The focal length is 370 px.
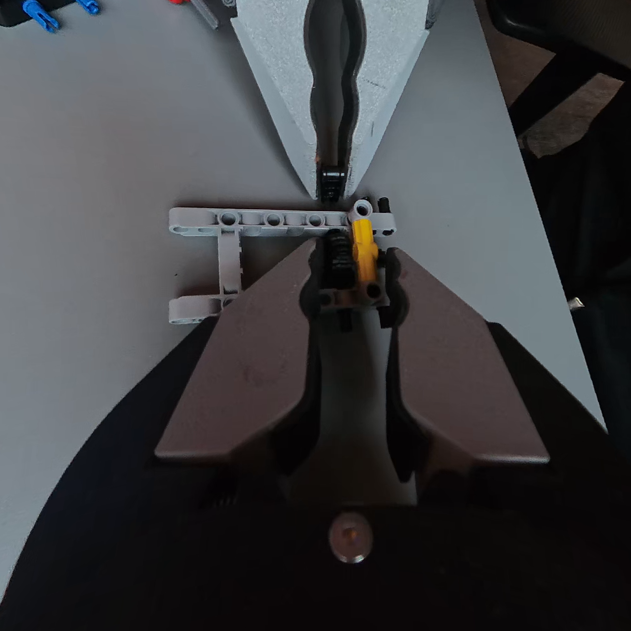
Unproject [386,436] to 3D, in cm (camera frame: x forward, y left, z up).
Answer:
(13.9, -2.8, -4.4)

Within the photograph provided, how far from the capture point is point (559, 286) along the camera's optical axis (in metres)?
0.20

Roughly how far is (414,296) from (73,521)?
0.269ft

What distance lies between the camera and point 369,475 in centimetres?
14.5

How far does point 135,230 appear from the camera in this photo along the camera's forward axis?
132mm

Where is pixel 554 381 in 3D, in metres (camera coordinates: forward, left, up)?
(0.074, -0.051, -0.014)

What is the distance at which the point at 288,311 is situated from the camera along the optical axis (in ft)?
0.32

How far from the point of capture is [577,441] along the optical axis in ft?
0.21

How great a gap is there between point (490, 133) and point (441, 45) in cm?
6.0

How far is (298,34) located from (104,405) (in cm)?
12.9

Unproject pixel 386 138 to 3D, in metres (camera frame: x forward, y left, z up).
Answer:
(0.173, -0.037, 0.090)

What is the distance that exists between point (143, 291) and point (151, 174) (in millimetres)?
43

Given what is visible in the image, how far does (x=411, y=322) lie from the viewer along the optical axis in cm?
9.2

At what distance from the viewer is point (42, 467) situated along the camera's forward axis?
0.12m

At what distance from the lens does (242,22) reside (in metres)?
0.11

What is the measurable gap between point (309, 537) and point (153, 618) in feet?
0.06

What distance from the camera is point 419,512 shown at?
5.4 centimetres
